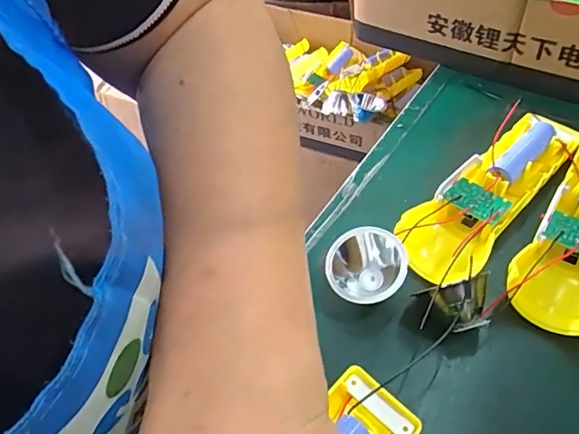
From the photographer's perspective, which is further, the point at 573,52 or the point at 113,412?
the point at 573,52

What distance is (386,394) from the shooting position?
0.745ft

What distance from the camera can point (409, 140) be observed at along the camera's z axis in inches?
14.49

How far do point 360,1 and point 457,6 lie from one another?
0.090 metres

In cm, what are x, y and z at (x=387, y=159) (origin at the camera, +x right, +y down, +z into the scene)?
(7.2, -4.2, 35.6)

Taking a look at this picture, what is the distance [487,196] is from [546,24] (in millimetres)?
158

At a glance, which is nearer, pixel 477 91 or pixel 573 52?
pixel 573 52

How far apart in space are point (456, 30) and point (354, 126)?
0.701ft

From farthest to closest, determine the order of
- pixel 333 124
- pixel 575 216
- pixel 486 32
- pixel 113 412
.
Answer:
1. pixel 333 124
2. pixel 486 32
3. pixel 575 216
4. pixel 113 412

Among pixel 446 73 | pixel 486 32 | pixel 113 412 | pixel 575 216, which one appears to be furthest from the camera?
pixel 446 73

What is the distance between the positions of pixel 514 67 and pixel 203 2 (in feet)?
0.914

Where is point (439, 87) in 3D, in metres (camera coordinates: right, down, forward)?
(0.127, -0.109, 0.406)

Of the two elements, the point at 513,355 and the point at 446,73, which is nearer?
the point at 513,355

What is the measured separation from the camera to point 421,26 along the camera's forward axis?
0.408 m

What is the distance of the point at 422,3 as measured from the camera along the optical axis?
15.36 inches

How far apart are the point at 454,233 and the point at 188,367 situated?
0.659ft

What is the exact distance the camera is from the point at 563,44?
0.353m

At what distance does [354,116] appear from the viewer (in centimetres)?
58.0

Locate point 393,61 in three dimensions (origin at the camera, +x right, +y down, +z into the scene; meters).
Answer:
(0.147, -0.218, 0.679)

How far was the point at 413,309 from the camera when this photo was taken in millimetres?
274

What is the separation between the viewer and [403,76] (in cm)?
69.9

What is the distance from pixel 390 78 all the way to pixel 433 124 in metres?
0.329

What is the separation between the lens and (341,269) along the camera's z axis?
0.266m
